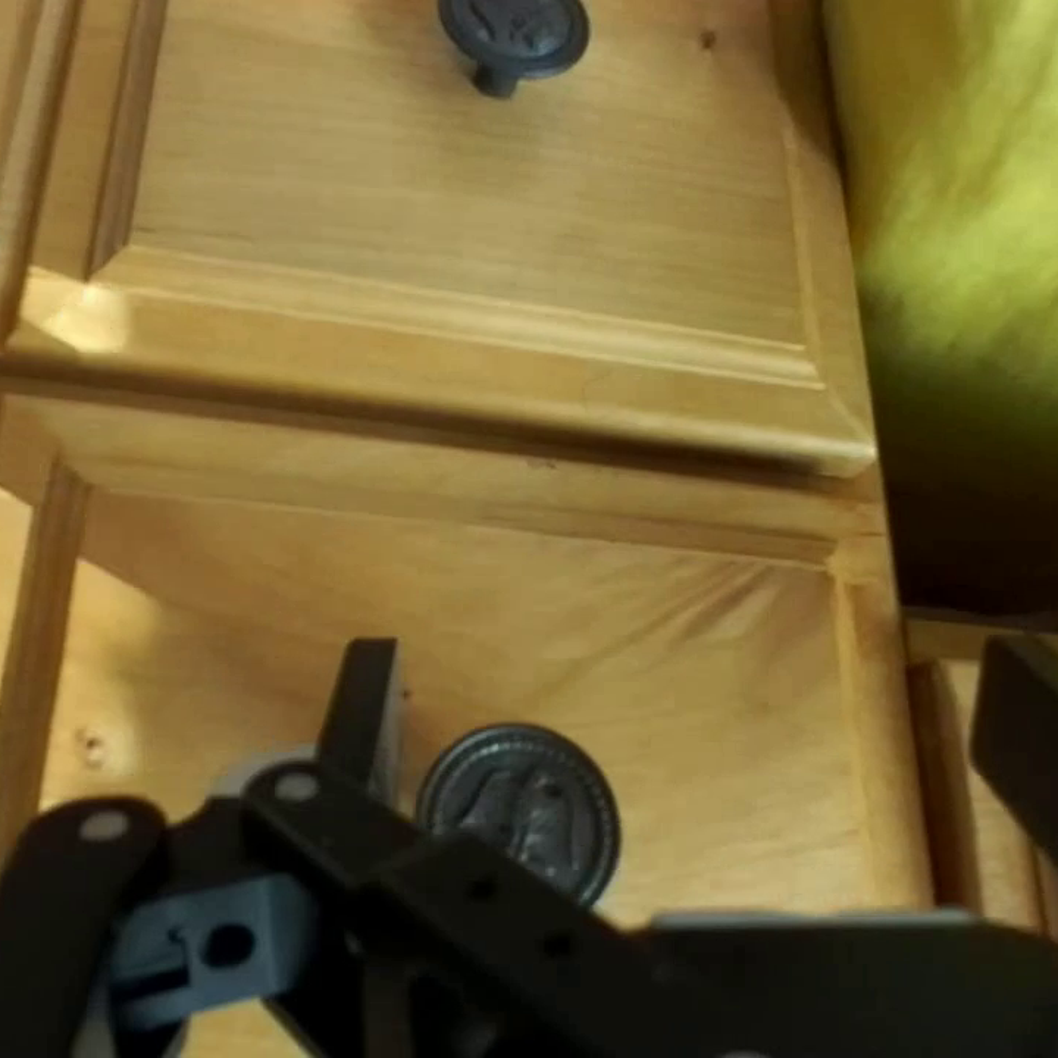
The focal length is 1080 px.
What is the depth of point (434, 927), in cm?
8.6
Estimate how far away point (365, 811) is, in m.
0.11
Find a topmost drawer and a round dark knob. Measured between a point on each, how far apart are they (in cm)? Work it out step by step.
Topmost drawer: pixel (548, 259), depth: about 21.9 cm
Round dark knob: pixel (495, 41), depth: about 21.1 cm
Difference across the image: about 4.2 cm
Depth difference = 21.9 - 21.1 = 0.8 cm
Total distance = sqrt(difference across the image^2 + depth difference^2) = sqrt(4.2^2 + 0.8^2) = 4.3 cm
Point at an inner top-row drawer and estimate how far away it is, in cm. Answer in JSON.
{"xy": [209, 193], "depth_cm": 20.6}
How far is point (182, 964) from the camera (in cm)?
11.3
